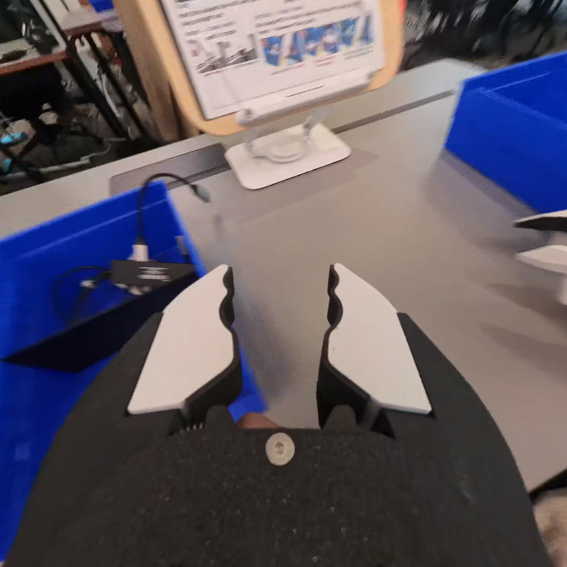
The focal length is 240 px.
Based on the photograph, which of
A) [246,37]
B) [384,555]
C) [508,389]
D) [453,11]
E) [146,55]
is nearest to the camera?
[384,555]

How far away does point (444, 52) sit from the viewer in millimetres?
2464

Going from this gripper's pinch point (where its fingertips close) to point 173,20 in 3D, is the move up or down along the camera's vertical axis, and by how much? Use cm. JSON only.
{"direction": "up", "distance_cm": 29.2}

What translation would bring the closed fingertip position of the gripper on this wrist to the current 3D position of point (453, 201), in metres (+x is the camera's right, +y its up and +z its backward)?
(0.270, 0.120, -0.232)

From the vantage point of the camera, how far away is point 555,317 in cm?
26.5

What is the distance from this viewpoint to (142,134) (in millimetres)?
2062

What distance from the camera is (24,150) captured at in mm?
2050

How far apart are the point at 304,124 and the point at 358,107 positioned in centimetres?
17.6

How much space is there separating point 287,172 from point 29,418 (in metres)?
0.479

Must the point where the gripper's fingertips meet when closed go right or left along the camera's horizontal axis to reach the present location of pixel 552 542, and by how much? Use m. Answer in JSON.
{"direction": "right", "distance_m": 0.286}

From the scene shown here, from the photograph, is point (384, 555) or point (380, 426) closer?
point (384, 555)

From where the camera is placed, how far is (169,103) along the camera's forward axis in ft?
4.063

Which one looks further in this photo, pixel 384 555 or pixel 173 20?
pixel 173 20

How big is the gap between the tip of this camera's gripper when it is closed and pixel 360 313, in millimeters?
64

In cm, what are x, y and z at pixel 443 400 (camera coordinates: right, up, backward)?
(4.2, -3.0, -6.2)

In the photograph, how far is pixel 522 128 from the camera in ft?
1.049

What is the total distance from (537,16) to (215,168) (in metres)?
4.178

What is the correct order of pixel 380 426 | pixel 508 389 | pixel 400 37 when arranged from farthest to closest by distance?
pixel 400 37 → pixel 508 389 → pixel 380 426

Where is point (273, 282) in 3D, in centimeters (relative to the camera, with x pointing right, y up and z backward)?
(-1.4, 0.2, -32.9)

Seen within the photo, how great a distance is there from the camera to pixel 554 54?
1.274 feet

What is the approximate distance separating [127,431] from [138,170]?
0.608 metres

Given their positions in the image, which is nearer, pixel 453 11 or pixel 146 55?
pixel 146 55

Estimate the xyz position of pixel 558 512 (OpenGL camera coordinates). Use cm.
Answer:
(30.5, -25.4, -26.4)

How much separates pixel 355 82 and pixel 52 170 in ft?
8.922

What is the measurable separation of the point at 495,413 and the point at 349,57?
474 millimetres

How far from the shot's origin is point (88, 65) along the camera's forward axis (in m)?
1.918

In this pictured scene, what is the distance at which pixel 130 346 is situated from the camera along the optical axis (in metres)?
0.076
